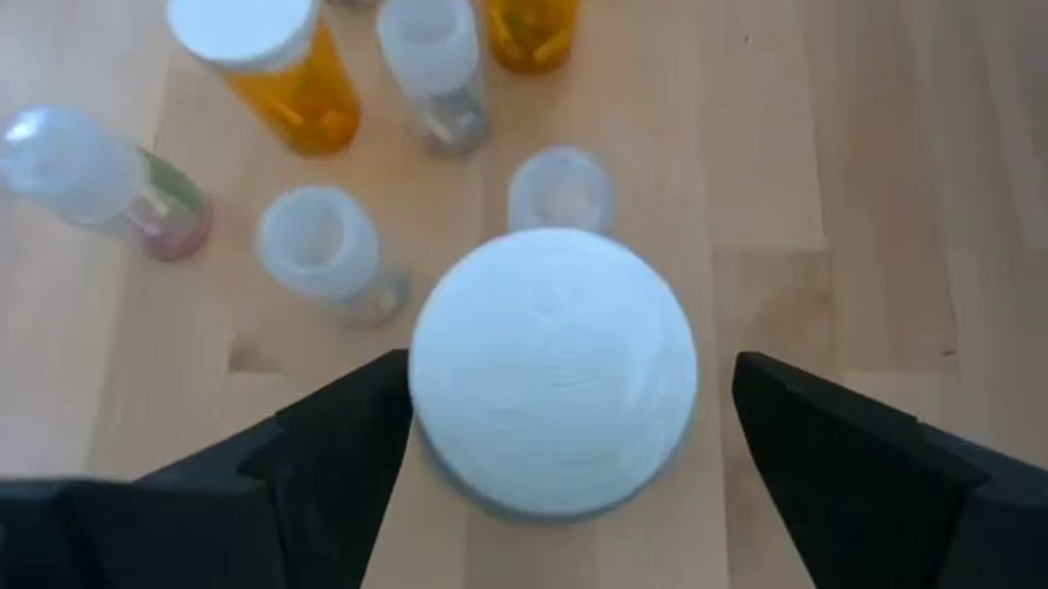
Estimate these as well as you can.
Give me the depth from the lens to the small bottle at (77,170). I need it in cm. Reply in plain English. I'd estimate 15.9 cm.
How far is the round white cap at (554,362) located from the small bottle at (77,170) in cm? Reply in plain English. That's roughly 16.5 cm.
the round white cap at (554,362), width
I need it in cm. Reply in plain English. About 4.7 cm.
